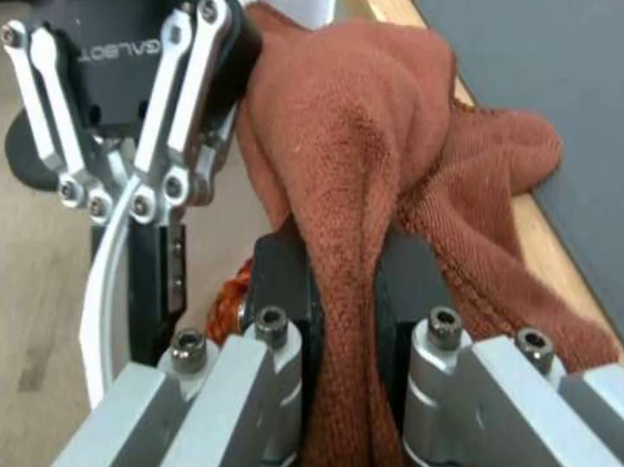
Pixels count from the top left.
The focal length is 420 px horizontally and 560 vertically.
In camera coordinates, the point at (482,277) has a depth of 13.7 cm.
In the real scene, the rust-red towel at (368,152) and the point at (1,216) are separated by 125.4 cm, point to point.
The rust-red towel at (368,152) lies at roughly 11.7 cm from the camera.
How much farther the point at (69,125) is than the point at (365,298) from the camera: 5.5 cm.
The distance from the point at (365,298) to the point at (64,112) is 13.3 cm.
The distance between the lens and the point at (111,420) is 7.1 cm.
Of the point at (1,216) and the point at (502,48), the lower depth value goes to the point at (502,48).
